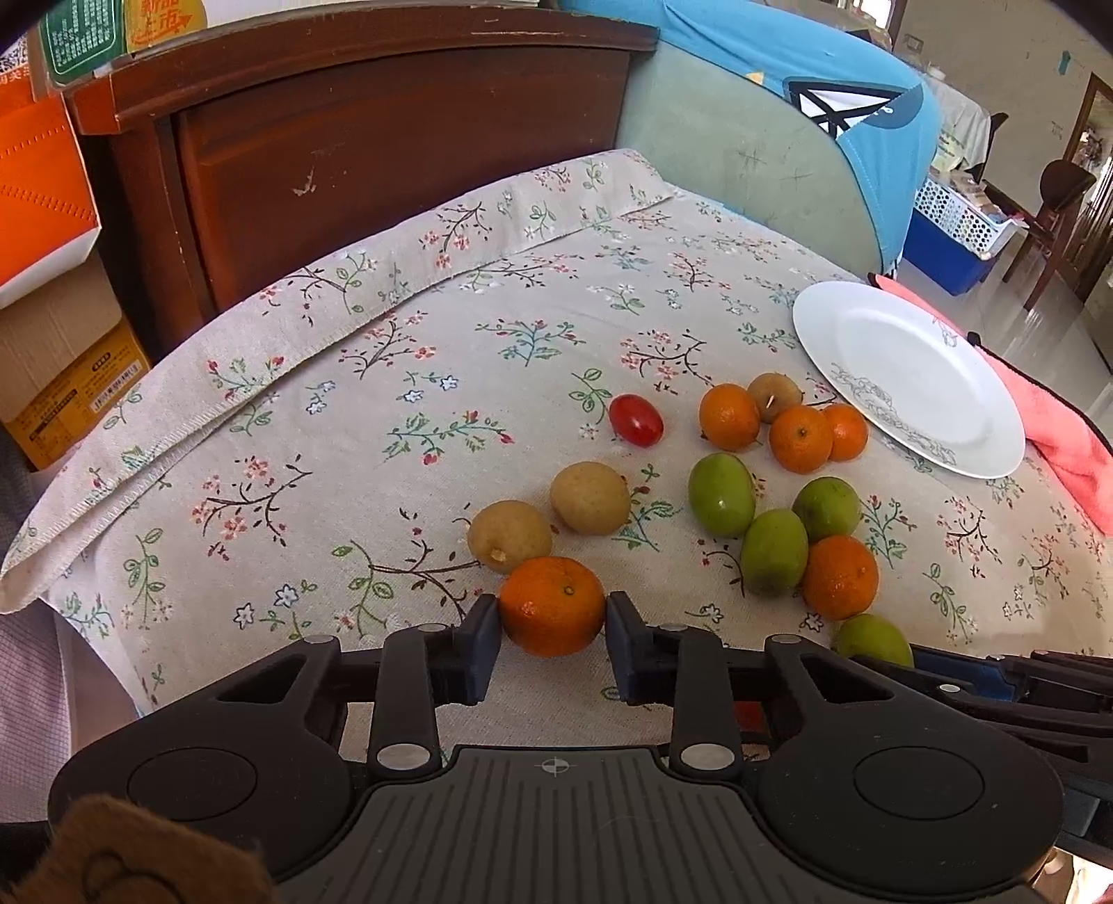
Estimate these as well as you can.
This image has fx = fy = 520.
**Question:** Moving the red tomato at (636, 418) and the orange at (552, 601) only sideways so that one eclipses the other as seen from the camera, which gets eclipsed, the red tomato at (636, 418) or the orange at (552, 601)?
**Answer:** the red tomato

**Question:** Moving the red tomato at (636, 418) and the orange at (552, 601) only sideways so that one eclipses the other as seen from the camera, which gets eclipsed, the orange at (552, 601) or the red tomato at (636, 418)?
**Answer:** the red tomato

